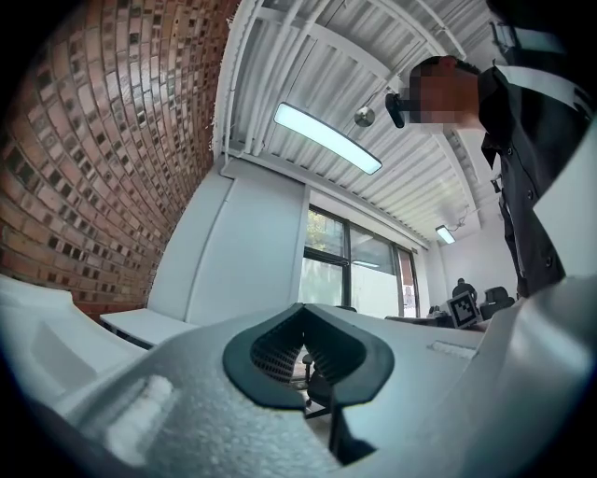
<question>How far is pixel (272, 275) from where the picture was taken? Give it in m. Digits only.</question>
<answer>1.40</answer>
<question>Camera distance of pixel (345, 140)? Give it in m. Digits only.</question>
<answer>1.17</answer>
<question>what is distance of pixel (402, 307) to the camera
Give it in m. Digits only.</question>
<answer>2.53</answer>
